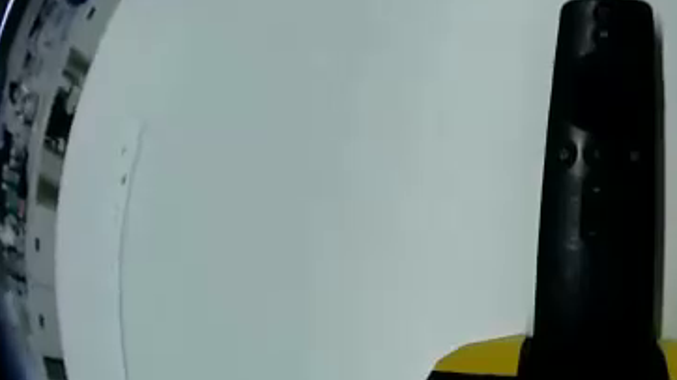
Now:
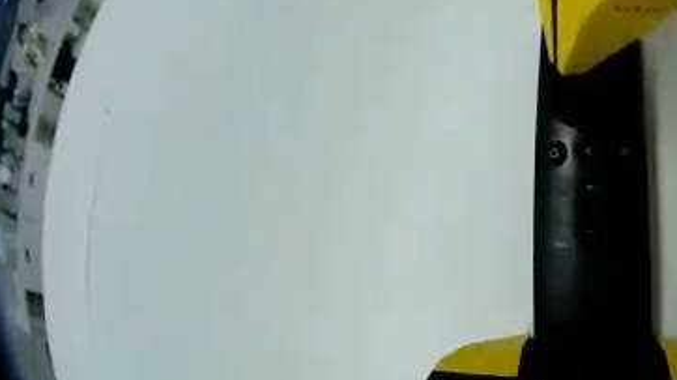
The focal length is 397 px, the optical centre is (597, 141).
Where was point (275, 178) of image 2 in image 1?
[449, 268]
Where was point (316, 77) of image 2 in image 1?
[481, 135]
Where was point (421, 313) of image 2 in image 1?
out of view
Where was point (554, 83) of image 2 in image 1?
moved
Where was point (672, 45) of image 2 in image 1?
out of view
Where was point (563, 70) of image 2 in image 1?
moved
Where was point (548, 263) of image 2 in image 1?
moved
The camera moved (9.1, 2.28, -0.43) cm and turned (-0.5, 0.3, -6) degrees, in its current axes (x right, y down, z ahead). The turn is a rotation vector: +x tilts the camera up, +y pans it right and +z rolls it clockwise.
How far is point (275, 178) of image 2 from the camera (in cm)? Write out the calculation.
Same point in image 1: (449, 268)
Lens distortion: too large to triangulate
Depth by eye ≈ 14.1 cm
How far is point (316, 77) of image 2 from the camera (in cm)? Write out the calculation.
Same point in image 1: (481, 135)
Lens distortion: too large to triangulate
Depth by eye ≈ 15.7 cm
